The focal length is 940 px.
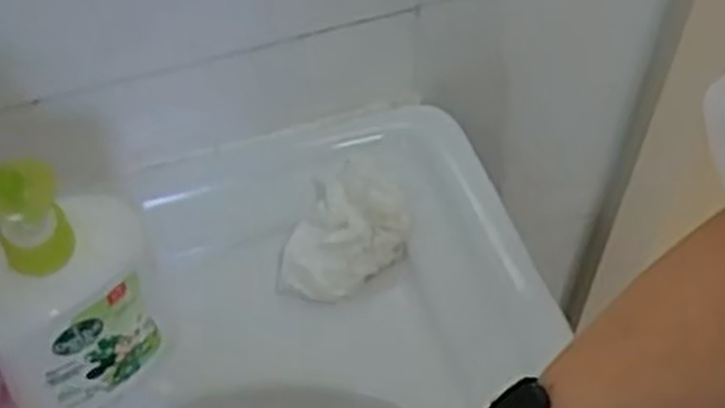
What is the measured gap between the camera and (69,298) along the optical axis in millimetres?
435

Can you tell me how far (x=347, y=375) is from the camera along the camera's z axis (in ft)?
1.756

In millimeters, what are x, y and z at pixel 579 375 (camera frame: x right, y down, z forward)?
(80, 63, 344)

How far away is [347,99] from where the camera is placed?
633 mm

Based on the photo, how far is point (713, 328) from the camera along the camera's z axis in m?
0.322

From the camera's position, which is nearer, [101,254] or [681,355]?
[681,355]

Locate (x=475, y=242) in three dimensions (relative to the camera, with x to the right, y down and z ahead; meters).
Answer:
(0.067, 0.023, 0.557)

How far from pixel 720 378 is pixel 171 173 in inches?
14.15

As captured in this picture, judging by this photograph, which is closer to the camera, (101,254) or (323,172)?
(101,254)

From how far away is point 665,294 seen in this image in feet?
1.100

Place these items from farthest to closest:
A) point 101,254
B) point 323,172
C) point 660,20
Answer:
1. point 660,20
2. point 323,172
3. point 101,254

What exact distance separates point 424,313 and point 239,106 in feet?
0.631

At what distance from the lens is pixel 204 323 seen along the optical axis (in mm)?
539

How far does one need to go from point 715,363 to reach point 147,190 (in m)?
0.363

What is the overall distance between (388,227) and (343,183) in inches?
1.76

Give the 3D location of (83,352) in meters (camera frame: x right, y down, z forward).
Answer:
(-0.136, 0.072, 0.455)

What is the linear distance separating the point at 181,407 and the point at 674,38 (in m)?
0.422

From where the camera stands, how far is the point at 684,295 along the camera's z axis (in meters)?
0.330

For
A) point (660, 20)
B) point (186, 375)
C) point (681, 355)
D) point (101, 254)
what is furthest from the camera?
point (660, 20)

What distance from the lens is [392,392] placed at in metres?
0.529

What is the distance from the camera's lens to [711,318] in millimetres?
322

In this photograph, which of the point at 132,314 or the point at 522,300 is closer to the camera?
the point at 132,314
